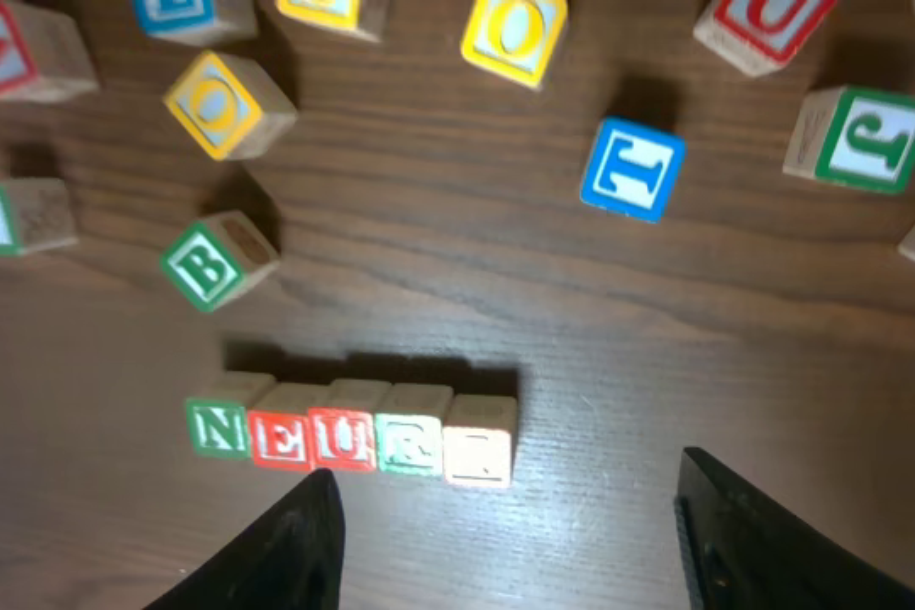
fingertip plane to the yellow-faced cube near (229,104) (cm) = 14.6
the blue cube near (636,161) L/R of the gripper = right
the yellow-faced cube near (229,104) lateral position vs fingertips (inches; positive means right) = -4.0
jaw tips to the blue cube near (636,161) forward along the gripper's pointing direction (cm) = 12.5
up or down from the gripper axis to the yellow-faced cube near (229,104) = up
